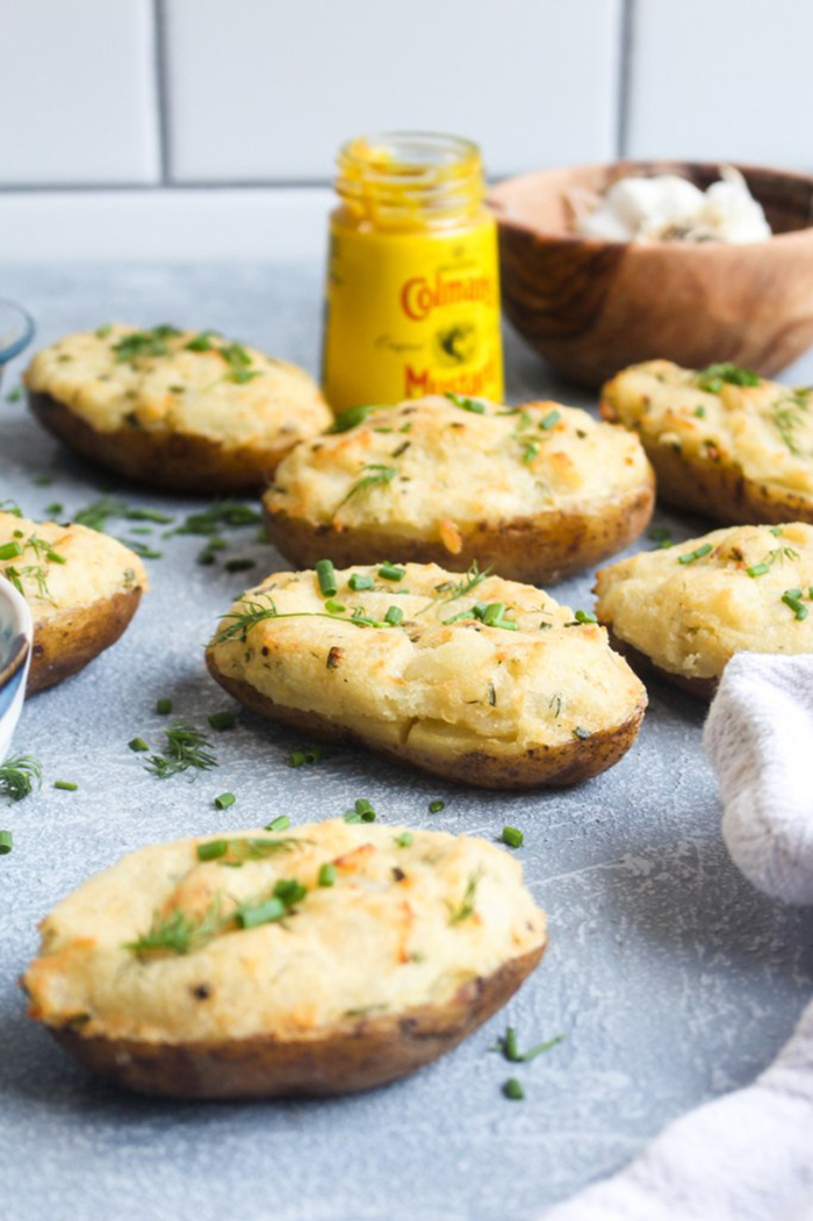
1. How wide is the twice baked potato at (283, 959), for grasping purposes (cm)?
5.3 centimetres
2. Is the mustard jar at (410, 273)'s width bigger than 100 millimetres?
No
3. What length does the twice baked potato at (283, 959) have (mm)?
107 millimetres
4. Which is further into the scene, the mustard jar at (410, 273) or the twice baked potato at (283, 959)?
The mustard jar
